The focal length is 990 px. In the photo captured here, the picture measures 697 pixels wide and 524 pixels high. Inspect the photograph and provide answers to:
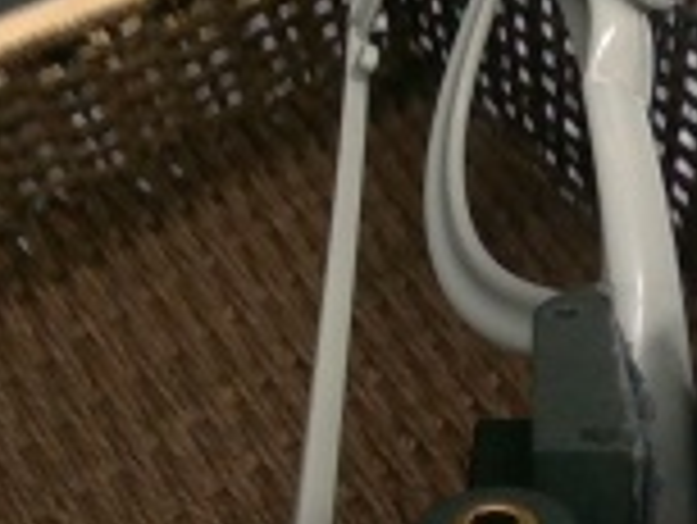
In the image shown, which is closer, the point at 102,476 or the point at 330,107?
the point at 102,476

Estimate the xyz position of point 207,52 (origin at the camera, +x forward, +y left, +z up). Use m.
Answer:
(0.380, 0.048, 0.075)

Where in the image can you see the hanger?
(626, 120)

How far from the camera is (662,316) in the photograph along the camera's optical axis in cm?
9.6

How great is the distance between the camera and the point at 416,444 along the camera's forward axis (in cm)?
30.2

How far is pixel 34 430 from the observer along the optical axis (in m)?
0.330

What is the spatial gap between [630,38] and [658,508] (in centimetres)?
6.8

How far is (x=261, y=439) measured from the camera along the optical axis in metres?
0.315

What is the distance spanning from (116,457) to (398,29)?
0.198 m

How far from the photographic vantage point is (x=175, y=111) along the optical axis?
38.8 cm

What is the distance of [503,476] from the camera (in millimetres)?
82

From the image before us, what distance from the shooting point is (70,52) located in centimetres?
35.8

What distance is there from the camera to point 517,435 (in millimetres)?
87

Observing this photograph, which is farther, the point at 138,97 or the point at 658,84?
the point at 138,97

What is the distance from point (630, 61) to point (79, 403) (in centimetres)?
25.0

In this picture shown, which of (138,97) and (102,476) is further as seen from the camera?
(138,97)

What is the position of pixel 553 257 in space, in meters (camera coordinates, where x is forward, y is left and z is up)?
(0.338, -0.071, 0.002)

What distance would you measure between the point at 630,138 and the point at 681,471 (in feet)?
0.142
